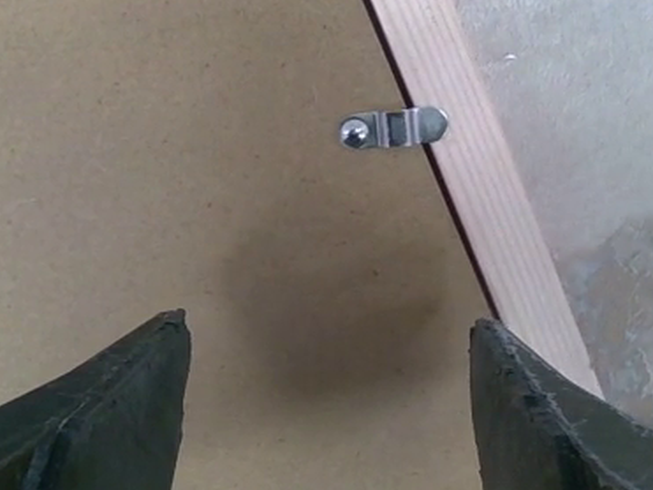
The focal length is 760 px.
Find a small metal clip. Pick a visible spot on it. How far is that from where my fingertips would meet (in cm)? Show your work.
Where the fingertips would meet: pixel (330, 332), depth ≈ 14.8 cm
Small metal clip: pixel (388, 129), depth ≈ 17.0 cm
Ahead = object depth − fingertip depth = 17.0 − 14.8 = 2.2 cm
Right of the fingertips ≈ 1.2 cm
Down from the fingertips ≈ -4.2 cm
Distance = √(ahead² + right² + down²) = √(2.2² + 1.2² + (-4.2)²) = 4.9 cm
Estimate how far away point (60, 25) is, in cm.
16.3
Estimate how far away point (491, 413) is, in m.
0.12
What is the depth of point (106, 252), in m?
0.17
